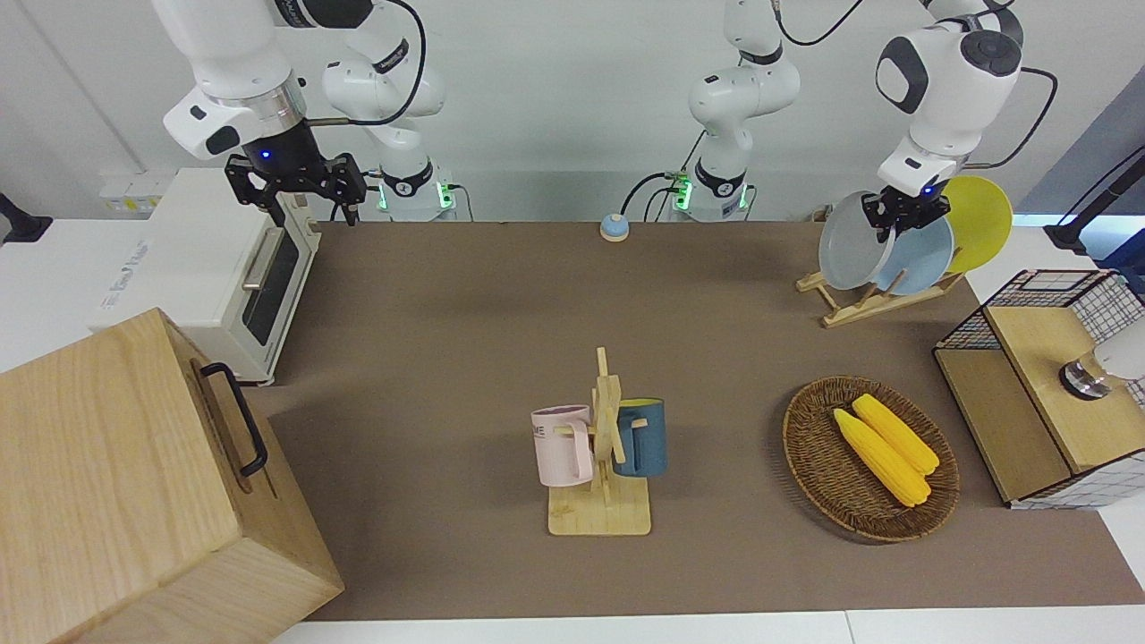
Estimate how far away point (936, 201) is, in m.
0.86
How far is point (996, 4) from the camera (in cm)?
73.8
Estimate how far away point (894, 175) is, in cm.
77.1
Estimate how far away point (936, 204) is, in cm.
87.5
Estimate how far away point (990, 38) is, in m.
0.66
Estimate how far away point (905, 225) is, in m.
0.91
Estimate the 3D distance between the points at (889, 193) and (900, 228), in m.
0.10
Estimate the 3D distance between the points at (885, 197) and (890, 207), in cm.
2.6
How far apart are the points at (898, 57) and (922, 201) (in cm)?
21.8
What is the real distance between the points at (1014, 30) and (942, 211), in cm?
25.8
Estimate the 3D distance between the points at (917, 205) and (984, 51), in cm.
25.7
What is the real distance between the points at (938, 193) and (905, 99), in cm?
16.6
